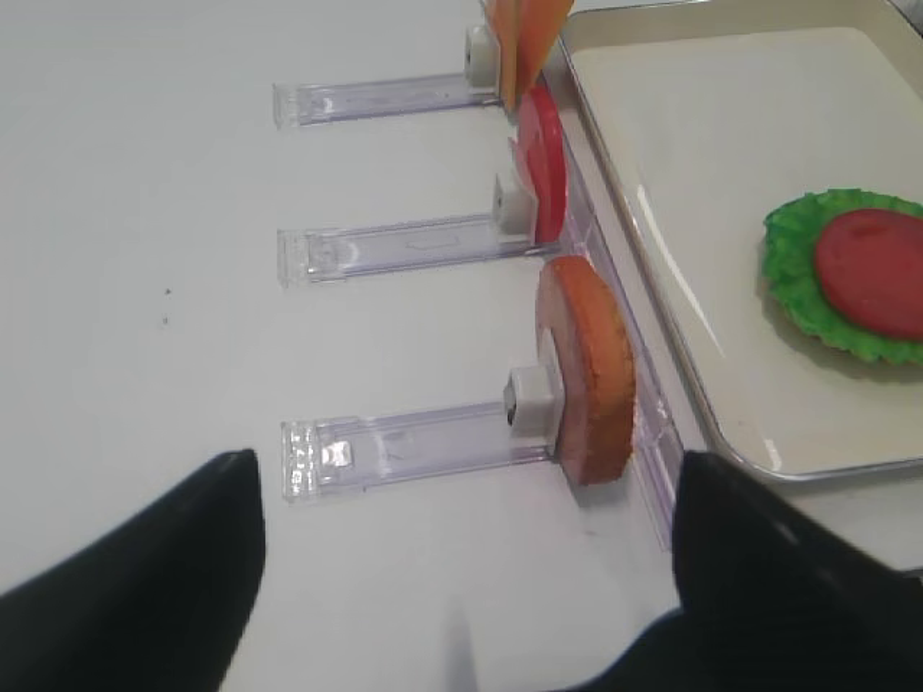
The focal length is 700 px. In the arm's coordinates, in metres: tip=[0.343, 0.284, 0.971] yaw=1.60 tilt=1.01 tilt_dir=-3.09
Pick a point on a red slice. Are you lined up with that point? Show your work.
Red slice: pixel (870, 248)
Where the gripper would land if lowered straight down: (484, 680)
Offset right in the picture ≈ 0.208 m
Offset up in the picture ≈ 0.196 m
Picture right, in the arm's axes = (cos(yaw), sin(yaw)) = (cos(1.60), sin(1.60)) = (-0.029, 1.000)
Picture up, in the arm's axes = (-sin(yaw), cos(yaw)) = (-1.000, -0.029)
Move = offset right × picture right + offset up × picture up = 0.208 × (-0.029, 1.000) + 0.196 × (-1.000, -0.029) = (-0.202, 0.202) m
Target = tip + move = (0.343, 0.284) + (-0.202, 0.202) = (0.141, 0.486) m
Length of the move = √((-0.202)² + 0.202²) = 0.286 m
Lined up (within 0.02 m)? 0.286 ≥ 0.02, so no
